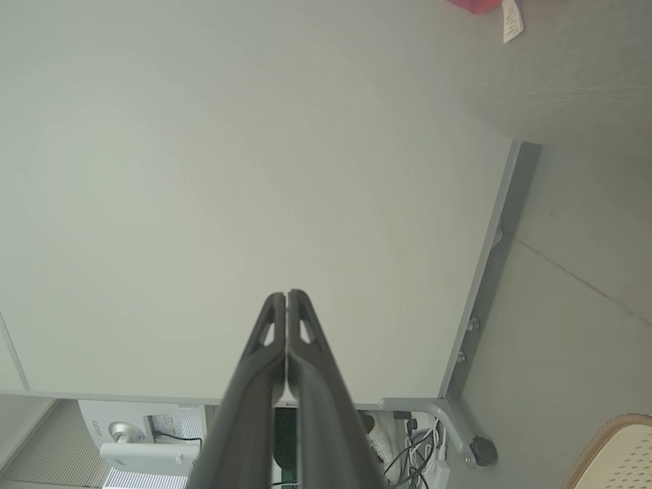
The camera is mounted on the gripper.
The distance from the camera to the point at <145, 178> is six hundred thirty-eight millimetres.
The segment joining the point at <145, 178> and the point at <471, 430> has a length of nine hundred eighty-nine millimetres.
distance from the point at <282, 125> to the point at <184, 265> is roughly three hundred sixty-five millimetres
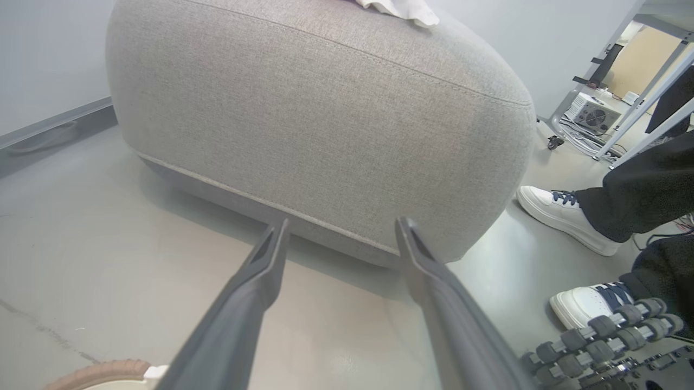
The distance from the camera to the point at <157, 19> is two hundred eighty millimetres.
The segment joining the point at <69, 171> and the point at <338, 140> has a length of five hundred sixty-nine millimetres.
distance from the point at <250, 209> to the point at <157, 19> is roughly two hundred fifty-three millimetres
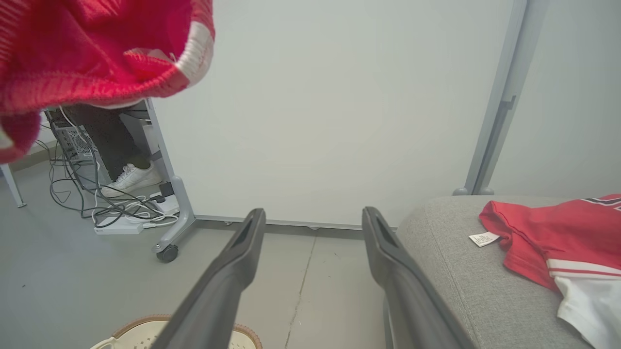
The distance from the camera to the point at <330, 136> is seven hundred two millimetres.
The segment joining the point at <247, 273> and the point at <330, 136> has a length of six hundred fifty-six millimetres.
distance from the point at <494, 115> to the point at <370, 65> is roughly three hundred fifty-four millimetres
